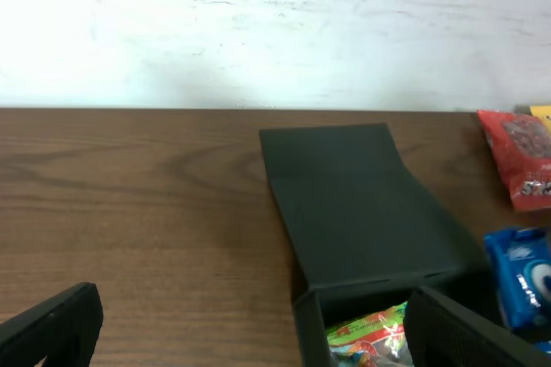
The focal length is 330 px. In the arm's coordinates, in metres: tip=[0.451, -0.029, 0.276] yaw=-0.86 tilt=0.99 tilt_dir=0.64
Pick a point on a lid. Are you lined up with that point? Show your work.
Lid: at (374, 231)
Where the gripper would land if it went straight down: (218, 356)
Error right in the image ≈ 0.161 m
Error up in the image ≈ 0.120 m
Image right, in the arm's axes = (cos(yaw), sin(yaw)) = (cos(-0.86), sin(-0.86)) = (0.652, -0.758)
Image up, in the arm's axes = (-sin(yaw), cos(yaw)) = (0.758, 0.652)
Move = error right · image right + error up · image up = 0.161 · (0.652, -0.758) + 0.120 · (0.758, 0.652) = (0.196, -0.044) m
Goal = tip + move = (0.451, -0.029) + (0.196, -0.044) = (0.647, -0.073) m
Distance to move = √(0.196² + (-0.044)²) = 0.201 m
Lined up (within 0.02 m)? 0.201 ≥ 0.02, so no
